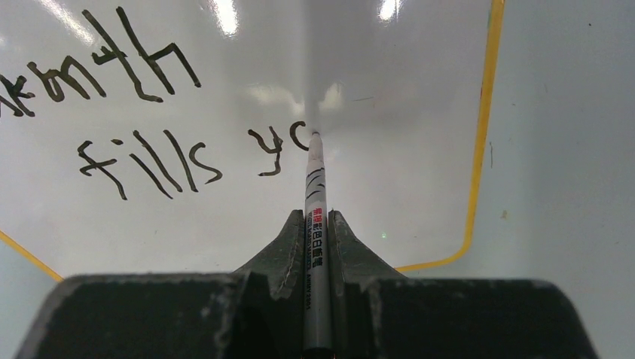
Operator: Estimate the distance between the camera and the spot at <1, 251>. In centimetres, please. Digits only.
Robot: 35.8
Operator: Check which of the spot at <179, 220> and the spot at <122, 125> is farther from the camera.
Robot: spot at <179, 220>
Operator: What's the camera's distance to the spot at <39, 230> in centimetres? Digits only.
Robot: 23.3
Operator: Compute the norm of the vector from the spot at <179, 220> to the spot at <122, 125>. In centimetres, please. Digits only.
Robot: 7.8
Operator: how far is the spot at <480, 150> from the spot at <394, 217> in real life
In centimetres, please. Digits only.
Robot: 7.5
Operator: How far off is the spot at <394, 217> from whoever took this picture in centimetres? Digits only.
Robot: 23.9
